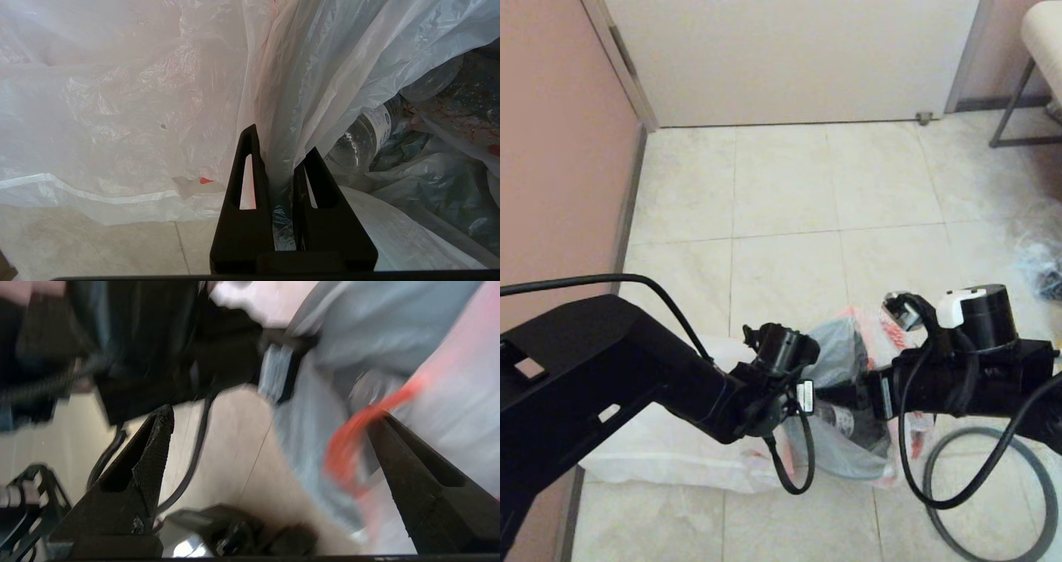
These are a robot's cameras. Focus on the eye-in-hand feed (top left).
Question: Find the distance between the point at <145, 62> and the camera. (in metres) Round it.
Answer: I'd estimate 0.25 m.

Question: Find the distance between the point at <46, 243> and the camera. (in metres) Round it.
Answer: I'd estimate 0.45 m.

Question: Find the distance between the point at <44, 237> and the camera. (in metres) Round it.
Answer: I'd estimate 0.44 m.

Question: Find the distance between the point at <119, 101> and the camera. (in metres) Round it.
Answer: I'd estimate 0.26 m.

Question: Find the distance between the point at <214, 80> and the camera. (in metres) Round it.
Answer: I'd estimate 0.25 m.

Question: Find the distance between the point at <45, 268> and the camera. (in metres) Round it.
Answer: I'd estimate 0.47 m.

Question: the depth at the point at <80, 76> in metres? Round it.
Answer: The camera is 0.25 m from the point at <80, 76>.

